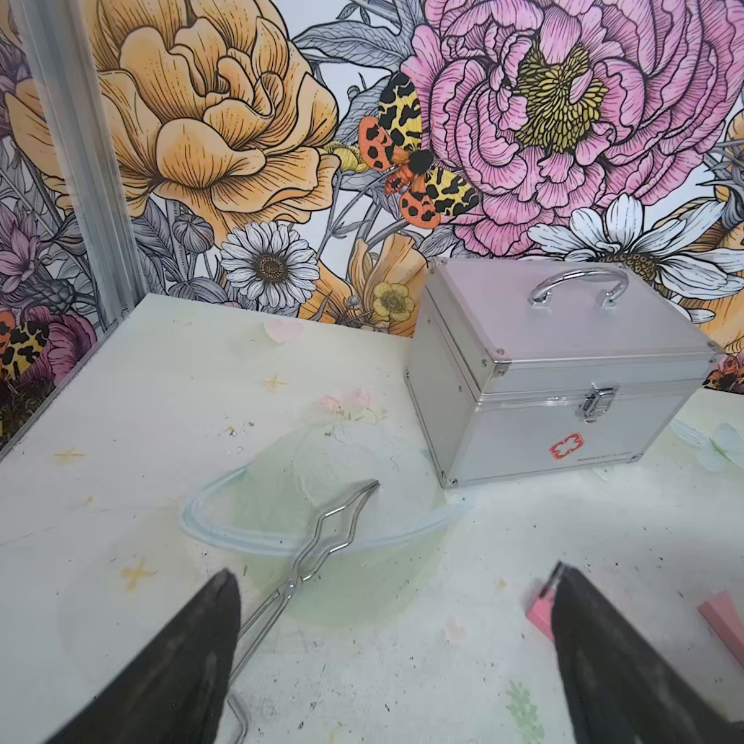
**Question:** Which border of the image, left or right, is nearer to the handle near (x=609, y=296)?
**Answer:** right

**Question:** Which side, left or right, should the arm veer to avoid clipping the metal case near (x=552, y=370)?
**Answer:** left

**Question:** Does the right side of the frame lie nearer to the handle near (x=609, y=296) than the left side does?
**Answer:** yes

